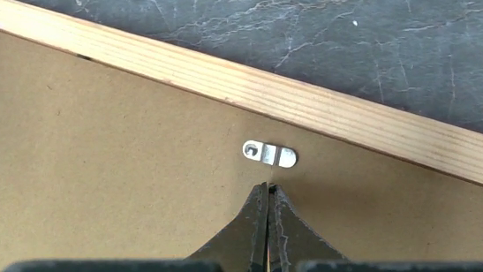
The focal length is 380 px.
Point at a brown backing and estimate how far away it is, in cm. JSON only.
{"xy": [99, 170], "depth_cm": 18.4}
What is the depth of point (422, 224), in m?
0.14
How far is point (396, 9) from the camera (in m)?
0.15
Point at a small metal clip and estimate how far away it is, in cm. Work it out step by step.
Position in the image: (273, 154)
Opposite edges: (243, 148), (296, 160)
Size in pixels = √((296 - 243)² + (160 - 148)²) = 54 px
True size ≈ 2.4 cm
Distance = focal length × true size / size in pixels = 380 × 2.4 / 54 = 16.9 cm
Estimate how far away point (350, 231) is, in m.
0.15
